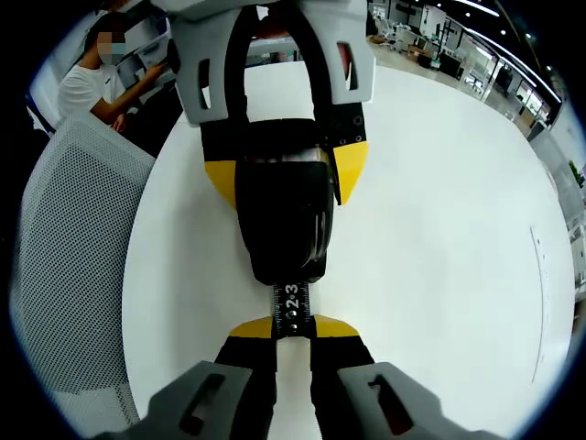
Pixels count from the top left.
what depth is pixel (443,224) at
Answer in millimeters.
147
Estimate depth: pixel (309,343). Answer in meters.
0.117
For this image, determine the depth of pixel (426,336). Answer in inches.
4.3
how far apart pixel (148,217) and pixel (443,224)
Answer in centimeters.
30.1
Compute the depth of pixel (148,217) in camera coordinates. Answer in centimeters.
16.6
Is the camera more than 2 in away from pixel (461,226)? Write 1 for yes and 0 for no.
1
